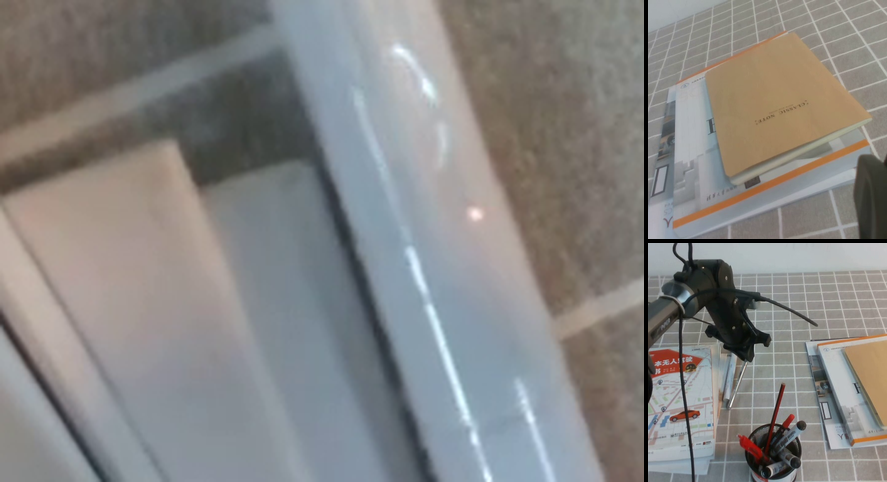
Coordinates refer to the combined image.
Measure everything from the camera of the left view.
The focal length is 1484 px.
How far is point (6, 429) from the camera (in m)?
0.118
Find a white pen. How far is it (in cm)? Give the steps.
Location: (453, 318)
Endpoints: (393, 346), (539, 294)
Size in the image = √((539 - 393)² + (346 - 294)²) = 155 px
True size ≈ 1.5 cm
Depth = focal length × true size / size in the image = 1484 × 1.5 / 155 = 14.4 cm
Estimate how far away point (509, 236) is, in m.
0.140
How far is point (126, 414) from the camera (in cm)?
13.1
